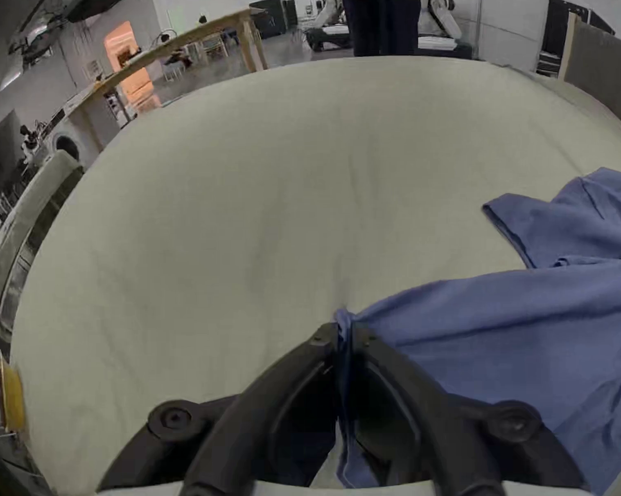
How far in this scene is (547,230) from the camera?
13.6cm

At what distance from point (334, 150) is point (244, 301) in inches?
7.93

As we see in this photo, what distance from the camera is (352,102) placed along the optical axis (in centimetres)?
34.7

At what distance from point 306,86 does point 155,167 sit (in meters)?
0.363

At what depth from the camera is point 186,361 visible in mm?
157

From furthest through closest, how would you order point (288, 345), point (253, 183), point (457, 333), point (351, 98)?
point (351, 98) > point (253, 183) > point (288, 345) > point (457, 333)

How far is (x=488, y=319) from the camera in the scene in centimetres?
11.9

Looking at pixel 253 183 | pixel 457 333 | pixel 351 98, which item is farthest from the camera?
pixel 351 98

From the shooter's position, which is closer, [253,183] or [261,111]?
[253,183]

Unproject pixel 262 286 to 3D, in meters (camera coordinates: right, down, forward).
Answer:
(-0.038, 0.031, 0.182)

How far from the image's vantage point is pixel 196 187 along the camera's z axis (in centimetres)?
28.1

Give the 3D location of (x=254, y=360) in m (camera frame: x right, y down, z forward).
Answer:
(-0.041, 0.079, 0.150)

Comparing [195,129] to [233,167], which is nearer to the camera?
[233,167]

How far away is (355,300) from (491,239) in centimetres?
12.7

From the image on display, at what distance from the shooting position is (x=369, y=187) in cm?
22.0

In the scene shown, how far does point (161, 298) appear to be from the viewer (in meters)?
0.194

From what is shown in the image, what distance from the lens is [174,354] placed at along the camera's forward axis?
0.529 ft

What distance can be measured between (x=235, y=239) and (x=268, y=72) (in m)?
0.685

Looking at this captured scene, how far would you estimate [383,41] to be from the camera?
0.737 m

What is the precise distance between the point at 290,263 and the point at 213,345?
9.0 cm

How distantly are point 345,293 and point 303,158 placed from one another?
0.586 ft

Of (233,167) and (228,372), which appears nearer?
(228,372)

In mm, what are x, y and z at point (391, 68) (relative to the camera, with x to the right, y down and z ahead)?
(201, -472, 462)
